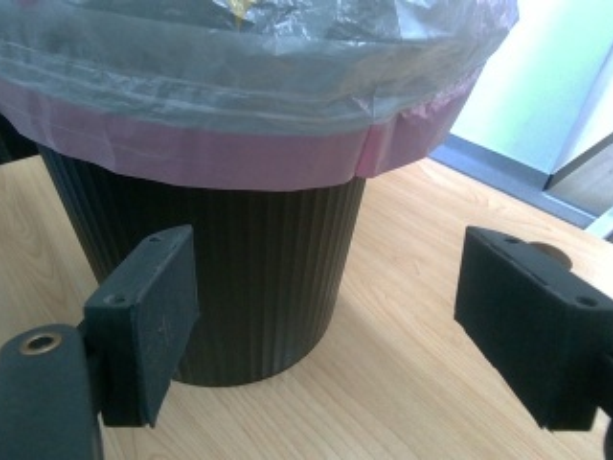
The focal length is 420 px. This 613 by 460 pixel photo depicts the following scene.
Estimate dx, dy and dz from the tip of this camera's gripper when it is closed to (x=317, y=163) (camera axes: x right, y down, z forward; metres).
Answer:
(0.000, -0.033, 0.058)

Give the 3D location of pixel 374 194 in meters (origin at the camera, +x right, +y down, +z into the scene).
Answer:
(0.086, -0.045, 0.533)

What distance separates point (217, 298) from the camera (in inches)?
9.71

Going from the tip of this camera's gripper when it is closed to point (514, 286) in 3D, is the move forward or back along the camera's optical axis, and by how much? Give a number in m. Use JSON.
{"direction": "back", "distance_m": 0.028}

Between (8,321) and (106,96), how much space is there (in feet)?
0.96

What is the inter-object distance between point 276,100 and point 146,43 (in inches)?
1.83

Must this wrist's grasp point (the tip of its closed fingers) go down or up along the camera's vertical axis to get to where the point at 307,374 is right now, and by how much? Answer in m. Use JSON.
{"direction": "down", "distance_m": 0.106}

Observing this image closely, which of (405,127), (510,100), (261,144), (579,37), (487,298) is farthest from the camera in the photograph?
(510,100)

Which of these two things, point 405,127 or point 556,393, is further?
point 405,127

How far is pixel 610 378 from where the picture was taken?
7.0 cm

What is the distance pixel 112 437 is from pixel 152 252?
251 mm

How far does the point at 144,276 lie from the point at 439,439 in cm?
28.2

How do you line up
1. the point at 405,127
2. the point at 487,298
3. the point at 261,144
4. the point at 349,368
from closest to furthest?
the point at 487,298 → the point at 261,144 → the point at 405,127 → the point at 349,368

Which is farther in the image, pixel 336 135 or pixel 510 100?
pixel 510 100

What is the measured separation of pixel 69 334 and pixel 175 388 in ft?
0.88

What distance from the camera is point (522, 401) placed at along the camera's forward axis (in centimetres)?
8.3

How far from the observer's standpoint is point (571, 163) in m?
1.82

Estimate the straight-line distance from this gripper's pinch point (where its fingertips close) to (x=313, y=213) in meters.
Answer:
0.12

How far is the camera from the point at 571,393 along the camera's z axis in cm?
7.4

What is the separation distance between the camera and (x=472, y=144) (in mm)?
1865

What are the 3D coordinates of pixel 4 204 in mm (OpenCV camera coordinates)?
(-357, -31, 475)

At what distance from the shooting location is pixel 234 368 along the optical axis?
295mm

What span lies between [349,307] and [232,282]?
168 millimetres

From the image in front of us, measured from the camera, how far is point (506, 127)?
1.76m

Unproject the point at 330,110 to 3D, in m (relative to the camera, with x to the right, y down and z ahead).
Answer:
(0.009, -0.045, 0.157)

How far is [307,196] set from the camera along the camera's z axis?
22.1 cm

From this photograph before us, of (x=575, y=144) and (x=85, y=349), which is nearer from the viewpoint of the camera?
(x=85, y=349)
